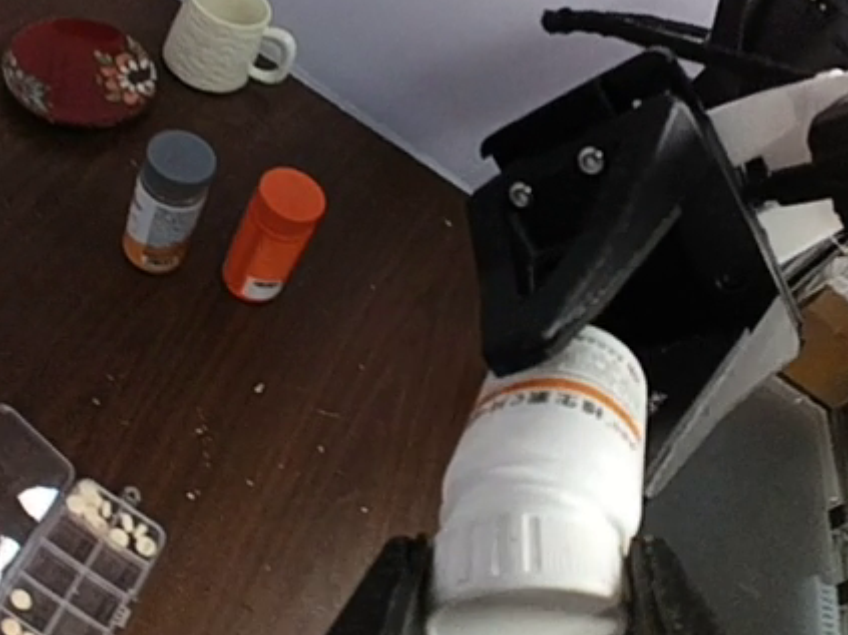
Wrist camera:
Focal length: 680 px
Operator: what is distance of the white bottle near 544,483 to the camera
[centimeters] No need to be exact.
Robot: Approx. 9 cm.
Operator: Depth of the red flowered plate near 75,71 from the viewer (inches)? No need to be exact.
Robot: Approx. 21 in.
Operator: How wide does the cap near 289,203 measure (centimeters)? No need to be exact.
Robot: Approx. 5 cm.
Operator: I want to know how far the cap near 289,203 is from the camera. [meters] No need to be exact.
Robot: Approx. 0.46 m.
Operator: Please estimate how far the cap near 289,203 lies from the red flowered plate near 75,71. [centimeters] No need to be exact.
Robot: Approx. 30 cm.
